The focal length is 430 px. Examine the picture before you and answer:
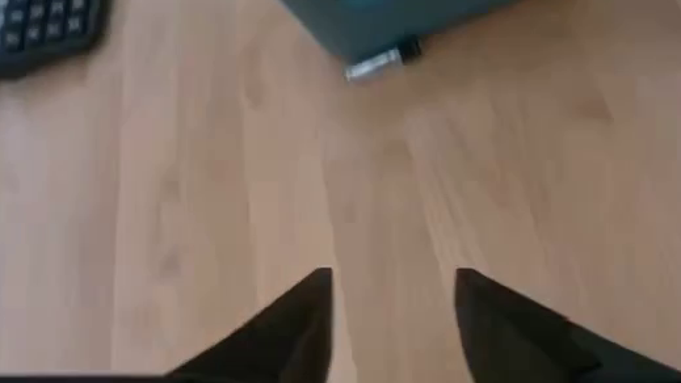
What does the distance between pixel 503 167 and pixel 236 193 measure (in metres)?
0.143

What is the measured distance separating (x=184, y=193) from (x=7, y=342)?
5.69 inches

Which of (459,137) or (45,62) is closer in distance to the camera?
(459,137)

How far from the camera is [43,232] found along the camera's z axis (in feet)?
0.947

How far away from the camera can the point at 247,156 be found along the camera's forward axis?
0.250m

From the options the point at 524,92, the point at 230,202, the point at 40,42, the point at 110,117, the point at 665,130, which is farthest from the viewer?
the point at 40,42

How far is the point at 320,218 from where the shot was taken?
21.8cm

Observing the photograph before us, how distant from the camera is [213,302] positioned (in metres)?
0.224

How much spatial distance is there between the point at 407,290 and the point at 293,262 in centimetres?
6.0

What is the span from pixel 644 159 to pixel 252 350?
7.27 inches

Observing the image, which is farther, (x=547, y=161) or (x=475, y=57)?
(x=475, y=57)

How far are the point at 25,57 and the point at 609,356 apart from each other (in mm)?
409

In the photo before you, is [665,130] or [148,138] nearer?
[665,130]

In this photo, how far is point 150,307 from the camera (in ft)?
0.778

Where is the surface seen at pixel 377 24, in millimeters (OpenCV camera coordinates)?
(19, -84, 216)

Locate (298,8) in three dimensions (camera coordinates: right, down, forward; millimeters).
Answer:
(-19, -82, 196)

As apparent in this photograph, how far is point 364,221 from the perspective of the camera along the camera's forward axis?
0.688 ft

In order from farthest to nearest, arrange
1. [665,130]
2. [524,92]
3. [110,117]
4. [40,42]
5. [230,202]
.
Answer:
[40,42], [110,117], [230,202], [524,92], [665,130]

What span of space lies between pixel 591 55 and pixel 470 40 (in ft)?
0.195

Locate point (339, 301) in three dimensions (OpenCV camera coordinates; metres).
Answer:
(0.000, 0.052, 0.200)

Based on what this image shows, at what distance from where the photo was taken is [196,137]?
0.884 feet

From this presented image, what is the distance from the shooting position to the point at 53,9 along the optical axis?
0.343 metres

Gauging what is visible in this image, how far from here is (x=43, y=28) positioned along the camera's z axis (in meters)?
0.339
